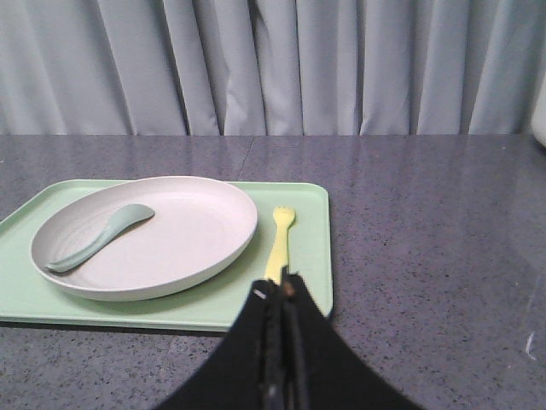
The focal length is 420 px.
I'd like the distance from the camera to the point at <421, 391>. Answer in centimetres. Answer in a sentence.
Its depth is about 28.7cm.

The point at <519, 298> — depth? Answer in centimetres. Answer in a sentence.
It's about 36.5cm away.

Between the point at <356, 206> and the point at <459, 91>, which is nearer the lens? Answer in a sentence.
Pretty sure it's the point at <356, 206>.

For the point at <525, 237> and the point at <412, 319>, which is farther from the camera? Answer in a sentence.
The farther one is the point at <525, 237>.

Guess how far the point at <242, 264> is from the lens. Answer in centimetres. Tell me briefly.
Approximately 41.8cm.

